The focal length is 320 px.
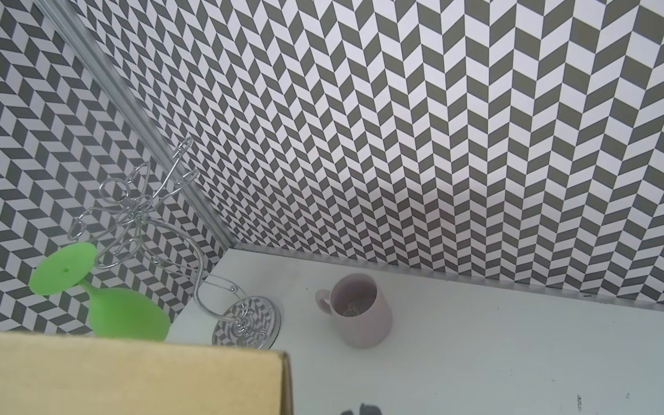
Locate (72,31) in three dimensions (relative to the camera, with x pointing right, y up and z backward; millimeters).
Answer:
(-460, 288, -603)

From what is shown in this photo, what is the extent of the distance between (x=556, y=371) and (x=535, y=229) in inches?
7.62

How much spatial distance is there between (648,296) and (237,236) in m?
0.843

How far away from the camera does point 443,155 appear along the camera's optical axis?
473 millimetres

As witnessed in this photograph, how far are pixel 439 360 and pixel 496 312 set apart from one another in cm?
12.9

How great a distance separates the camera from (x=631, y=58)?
323 millimetres

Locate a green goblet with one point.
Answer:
(123, 311)

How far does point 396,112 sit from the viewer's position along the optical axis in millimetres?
462

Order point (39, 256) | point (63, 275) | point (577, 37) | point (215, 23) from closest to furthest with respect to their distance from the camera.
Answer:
point (577, 37)
point (63, 275)
point (215, 23)
point (39, 256)

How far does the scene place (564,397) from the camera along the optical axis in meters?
0.424

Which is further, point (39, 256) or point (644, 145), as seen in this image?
point (39, 256)

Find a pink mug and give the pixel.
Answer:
[358, 311]

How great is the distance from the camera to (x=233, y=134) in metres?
0.640

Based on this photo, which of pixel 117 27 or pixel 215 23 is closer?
pixel 215 23

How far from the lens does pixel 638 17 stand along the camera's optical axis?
0.304m

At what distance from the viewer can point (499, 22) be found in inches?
13.82

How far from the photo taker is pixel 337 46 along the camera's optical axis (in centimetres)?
43.9

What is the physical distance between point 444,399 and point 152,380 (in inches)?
19.19

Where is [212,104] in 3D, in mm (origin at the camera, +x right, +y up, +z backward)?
(-217, 173, -610)
